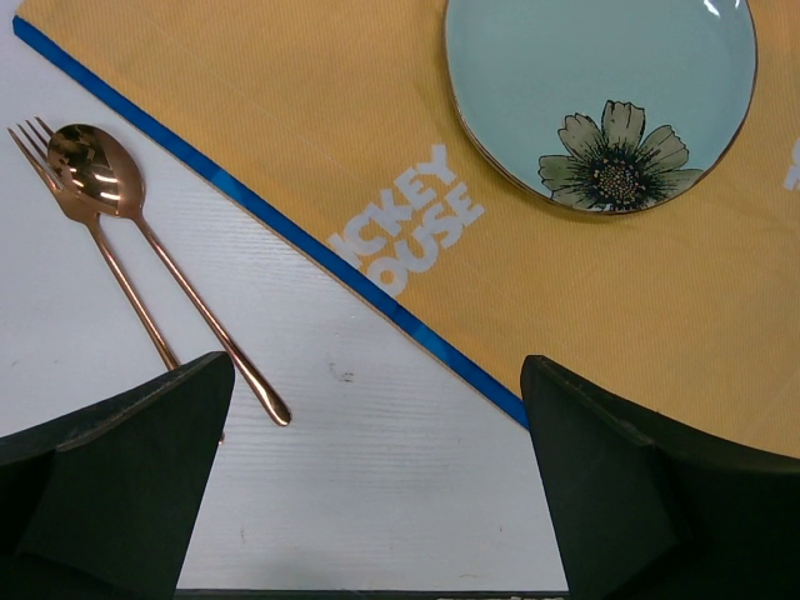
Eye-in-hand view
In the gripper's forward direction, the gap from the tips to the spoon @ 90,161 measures 15.0 centimeters.
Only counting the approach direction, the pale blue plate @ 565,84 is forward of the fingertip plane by 21.9 centimeters.
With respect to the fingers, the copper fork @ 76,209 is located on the left.
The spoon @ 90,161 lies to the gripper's left.
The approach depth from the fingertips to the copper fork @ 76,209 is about 14.1 centimeters.
